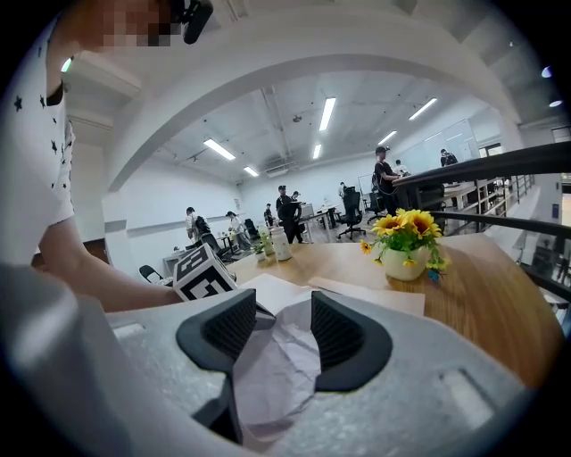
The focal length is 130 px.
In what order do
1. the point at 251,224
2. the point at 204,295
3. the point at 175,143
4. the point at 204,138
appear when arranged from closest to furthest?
the point at 204,295, the point at 175,143, the point at 204,138, the point at 251,224

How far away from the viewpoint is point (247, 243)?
434.2 centimetres

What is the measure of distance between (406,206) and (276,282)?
3.514ft

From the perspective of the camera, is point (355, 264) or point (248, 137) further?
point (248, 137)

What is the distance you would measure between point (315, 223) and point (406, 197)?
4.167 metres

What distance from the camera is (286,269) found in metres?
0.543

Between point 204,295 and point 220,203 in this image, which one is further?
point 220,203

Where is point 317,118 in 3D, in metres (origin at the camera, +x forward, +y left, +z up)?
(3.315, -1.029, 3.184)

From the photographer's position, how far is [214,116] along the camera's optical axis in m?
2.196

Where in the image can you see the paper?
(277, 357)

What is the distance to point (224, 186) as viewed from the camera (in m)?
5.017

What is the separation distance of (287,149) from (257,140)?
1.533 m

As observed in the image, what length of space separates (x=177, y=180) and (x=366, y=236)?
481.9 cm

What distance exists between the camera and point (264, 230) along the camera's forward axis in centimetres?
80.8

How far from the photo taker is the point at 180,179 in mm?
3044

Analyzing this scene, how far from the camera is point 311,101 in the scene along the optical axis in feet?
8.502

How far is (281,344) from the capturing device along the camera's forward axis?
200 millimetres

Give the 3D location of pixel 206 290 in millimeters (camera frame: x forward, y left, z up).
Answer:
(145, 94, -81)
